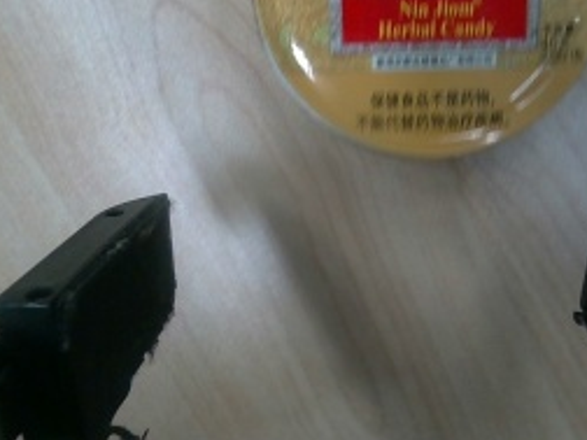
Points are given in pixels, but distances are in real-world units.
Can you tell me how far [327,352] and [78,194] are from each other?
77mm

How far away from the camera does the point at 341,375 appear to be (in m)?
0.14

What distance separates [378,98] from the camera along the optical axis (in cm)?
10.0

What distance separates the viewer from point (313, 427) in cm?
14.5

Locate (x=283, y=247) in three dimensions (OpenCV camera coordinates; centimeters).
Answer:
(-0.2, 0.7, 13.2)

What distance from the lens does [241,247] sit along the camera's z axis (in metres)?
0.13

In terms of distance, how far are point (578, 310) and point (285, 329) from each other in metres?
0.08

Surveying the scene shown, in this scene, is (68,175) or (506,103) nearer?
(506,103)

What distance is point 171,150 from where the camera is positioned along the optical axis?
0.13 m

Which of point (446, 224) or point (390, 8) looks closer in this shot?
point (390, 8)

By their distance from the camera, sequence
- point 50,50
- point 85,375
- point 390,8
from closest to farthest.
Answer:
point 85,375 → point 390,8 → point 50,50

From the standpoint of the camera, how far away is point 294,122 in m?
0.12

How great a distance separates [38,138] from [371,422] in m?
0.12

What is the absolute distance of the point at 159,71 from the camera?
0.405 ft

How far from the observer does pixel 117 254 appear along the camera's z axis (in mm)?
77

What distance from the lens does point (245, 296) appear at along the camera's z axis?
13.6 centimetres

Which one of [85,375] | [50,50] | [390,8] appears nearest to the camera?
[85,375]

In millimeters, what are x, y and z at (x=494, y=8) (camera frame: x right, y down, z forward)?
(39, -41, 94)

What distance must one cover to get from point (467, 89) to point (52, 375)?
0.281ft

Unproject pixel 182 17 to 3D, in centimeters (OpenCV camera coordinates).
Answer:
(-2.6, -4.8, 12.0)

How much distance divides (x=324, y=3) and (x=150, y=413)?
11.7cm

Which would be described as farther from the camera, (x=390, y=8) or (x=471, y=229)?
(x=471, y=229)

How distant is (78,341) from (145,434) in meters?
0.09
